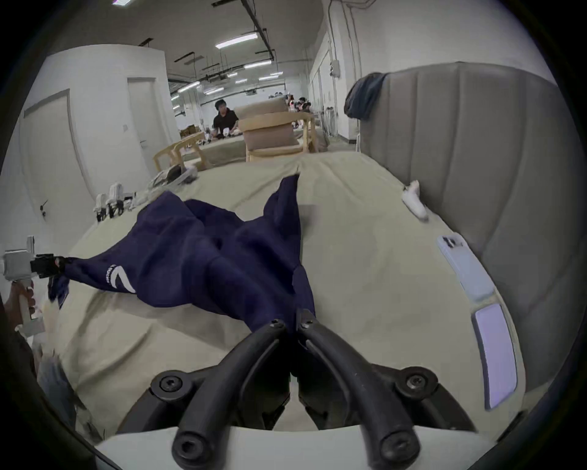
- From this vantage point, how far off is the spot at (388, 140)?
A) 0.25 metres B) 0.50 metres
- B
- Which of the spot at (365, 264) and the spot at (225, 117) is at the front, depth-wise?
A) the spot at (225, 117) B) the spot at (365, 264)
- B
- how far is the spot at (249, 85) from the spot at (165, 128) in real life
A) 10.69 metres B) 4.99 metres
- B
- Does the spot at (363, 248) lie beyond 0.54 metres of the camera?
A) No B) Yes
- A
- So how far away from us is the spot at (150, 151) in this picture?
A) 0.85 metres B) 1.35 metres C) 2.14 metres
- C
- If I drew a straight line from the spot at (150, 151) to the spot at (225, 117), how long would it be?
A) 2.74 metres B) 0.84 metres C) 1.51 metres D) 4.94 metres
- C
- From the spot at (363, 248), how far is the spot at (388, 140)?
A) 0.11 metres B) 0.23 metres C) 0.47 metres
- C
